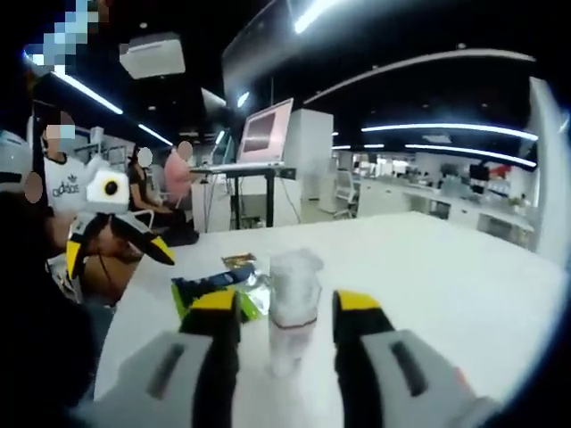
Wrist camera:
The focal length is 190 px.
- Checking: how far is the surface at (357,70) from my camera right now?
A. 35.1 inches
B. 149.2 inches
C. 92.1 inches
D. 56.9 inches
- C
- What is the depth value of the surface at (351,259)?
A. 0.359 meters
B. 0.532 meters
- A
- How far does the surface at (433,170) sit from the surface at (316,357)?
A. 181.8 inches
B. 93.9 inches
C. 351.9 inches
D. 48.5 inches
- A
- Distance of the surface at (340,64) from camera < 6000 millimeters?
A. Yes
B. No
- A
